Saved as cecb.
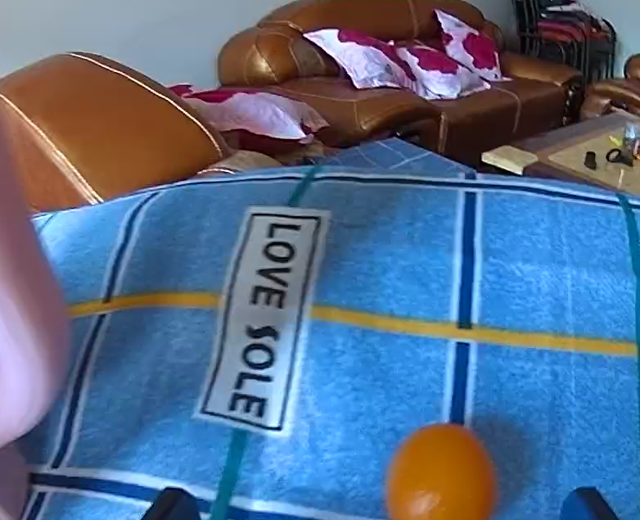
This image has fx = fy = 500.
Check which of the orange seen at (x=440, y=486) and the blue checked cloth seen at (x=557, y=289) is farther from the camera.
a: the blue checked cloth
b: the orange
a
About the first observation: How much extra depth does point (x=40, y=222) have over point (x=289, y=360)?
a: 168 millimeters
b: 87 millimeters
b
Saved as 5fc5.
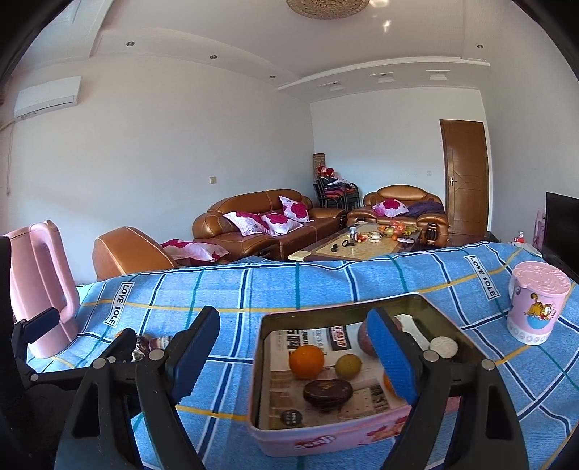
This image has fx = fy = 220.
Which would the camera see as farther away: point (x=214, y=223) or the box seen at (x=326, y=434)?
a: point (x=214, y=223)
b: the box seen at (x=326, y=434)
a
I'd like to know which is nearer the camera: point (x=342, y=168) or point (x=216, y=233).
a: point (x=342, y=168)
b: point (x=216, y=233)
b
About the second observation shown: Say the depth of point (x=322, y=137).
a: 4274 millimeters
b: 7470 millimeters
a
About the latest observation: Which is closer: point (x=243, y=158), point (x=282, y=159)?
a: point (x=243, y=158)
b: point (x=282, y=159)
a
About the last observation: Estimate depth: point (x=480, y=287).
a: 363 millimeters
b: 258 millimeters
b
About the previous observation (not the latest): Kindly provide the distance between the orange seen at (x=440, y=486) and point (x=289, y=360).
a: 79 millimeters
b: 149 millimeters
a
